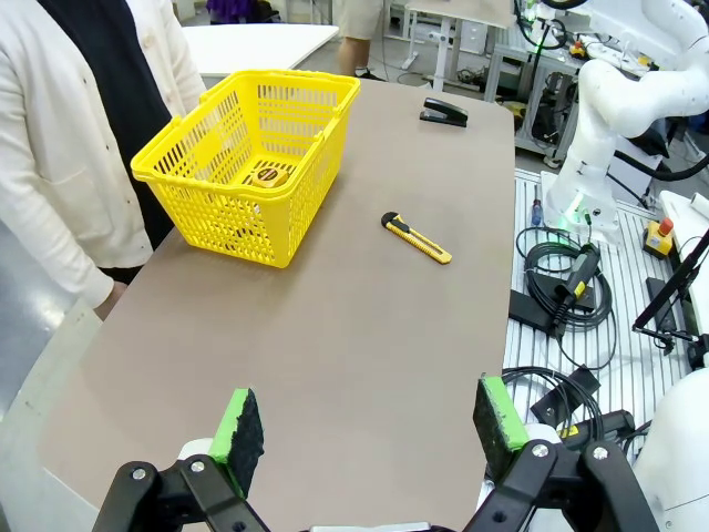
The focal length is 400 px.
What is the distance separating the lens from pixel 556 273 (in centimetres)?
81.8

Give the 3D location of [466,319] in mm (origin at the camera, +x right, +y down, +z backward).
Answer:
(169, 74, -575)

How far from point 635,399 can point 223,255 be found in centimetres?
82.2

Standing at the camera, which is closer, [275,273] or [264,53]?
[275,273]

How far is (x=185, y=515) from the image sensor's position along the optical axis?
0.303 ft

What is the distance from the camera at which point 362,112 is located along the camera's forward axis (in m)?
0.95

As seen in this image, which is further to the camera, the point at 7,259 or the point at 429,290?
the point at 7,259

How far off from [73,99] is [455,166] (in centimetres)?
73.6

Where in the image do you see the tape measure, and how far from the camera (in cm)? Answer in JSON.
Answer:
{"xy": [267, 175], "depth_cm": 76.4}

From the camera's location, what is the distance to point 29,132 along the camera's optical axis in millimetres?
454

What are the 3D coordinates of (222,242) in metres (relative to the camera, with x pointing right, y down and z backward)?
(-0.203, -0.043, -0.601)

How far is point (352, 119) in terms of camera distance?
0.93 m

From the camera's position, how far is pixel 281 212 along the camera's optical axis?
1.633 ft

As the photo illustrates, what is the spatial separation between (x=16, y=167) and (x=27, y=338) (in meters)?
1.60

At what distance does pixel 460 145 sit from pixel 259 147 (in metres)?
0.45

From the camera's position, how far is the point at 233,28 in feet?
5.03

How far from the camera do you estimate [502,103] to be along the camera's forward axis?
2424 millimetres

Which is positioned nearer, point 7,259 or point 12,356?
point 12,356
